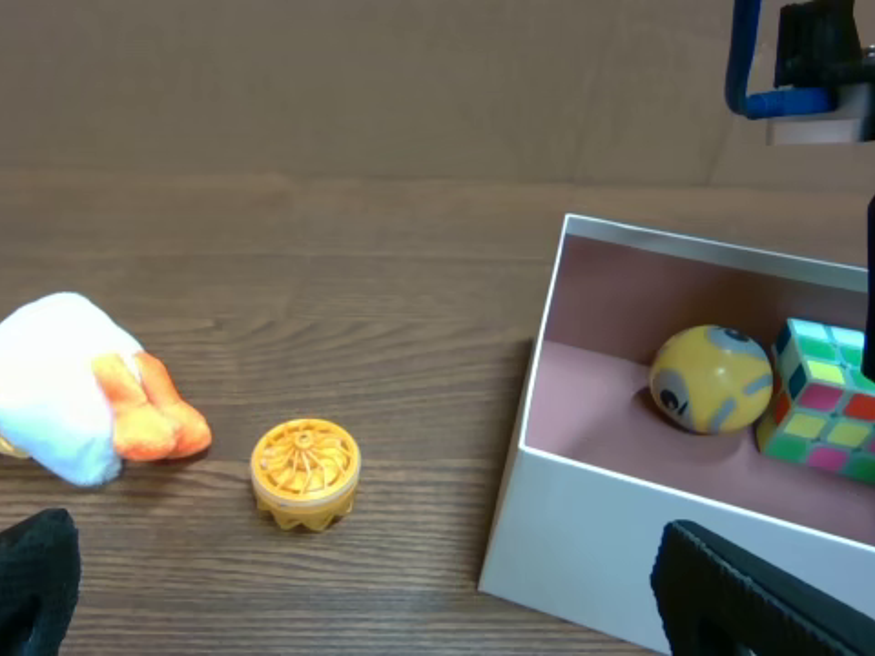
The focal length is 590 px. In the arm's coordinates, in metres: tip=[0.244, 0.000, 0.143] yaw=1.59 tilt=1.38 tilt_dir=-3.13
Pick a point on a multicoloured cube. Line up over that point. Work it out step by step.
Multicoloured cube: pixel (839, 427)
Going straight down, the gripper lands: below the picture
Error right in the picture ≈ 0.242 m
Error up in the picture ≈ 0.152 m
Picture right, in the arm's axes = (cos(yaw), sin(yaw)) = (cos(1.59), sin(1.59)) = (-0.019, 1.000)
Picture up, in the arm's axes = (-sin(yaw), cos(yaw)) = (-1.000, -0.019)
Move = error right * picture right + error up * picture up = 0.242 * (-0.019, 1.000) + 0.152 * (-1.000, -0.019) = (-0.157, 0.239) m
Goal = tip + move = (0.244, 0.000) + (-0.157, 0.239) = (0.087, 0.239) m
Length of the move = sqrt((-0.157)^2 + 0.239^2) = 0.286 m
Already lined up (within 0.02 m)? 0.286 >= 0.02, so no
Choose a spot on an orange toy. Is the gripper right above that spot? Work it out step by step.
Orange toy: pixel (305, 458)
Going straight down, the gripper lands: below the picture
Error right in the picture ≈ -0.024 m
Error up in the picture ≈ 0.129 m
Picture right, in the arm's axes = (cos(yaw), sin(yaw)) = (cos(1.59), sin(1.59)) = (-0.019, 1.000)
Picture up, in the arm's axes = (-sin(yaw), cos(yaw)) = (-1.000, -0.019)
Move = error right * picture right + error up * picture up = -0.024 * (-0.019, 1.000) + 0.129 * (-1.000, -0.019) = (-0.129, -0.026) m
Goal = tip + move = (0.244, 0.000) + (-0.129, -0.026) = (0.115, -0.026) m
Length of the move = sqrt((-0.129)^2 + (-0.026)^2) = 0.132 m
Lined up (within 0.02 m)? 0.132 >= 0.02, so no
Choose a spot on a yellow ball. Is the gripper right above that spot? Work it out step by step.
Yellow ball: pixel (710, 379)
Going straight down, the gripper lands: below the picture
Error right in the picture ≈ 0.179 m
Error up in the picture ≈ 0.171 m
Picture right, in the arm's axes = (cos(yaw), sin(yaw)) = (cos(1.59), sin(1.59)) = (-0.019, 1.000)
Picture up, in the arm's axes = (-sin(yaw), cos(yaw)) = (-1.000, -0.019)
Move = error right * picture right + error up * picture up = 0.179 * (-0.019, 1.000) + 0.171 * (-1.000, -0.019) = (-0.174, 0.176) m
Goal = tip + move = (0.244, 0.000) + (-0.174, 0.176) = (0.070, 0.176) m
Length of the move = sqrt((-0.174)^2 + 0.176^2) = 0.247 m
Lined up (within 0.02 m)? 0.247 >= 0.02, so no
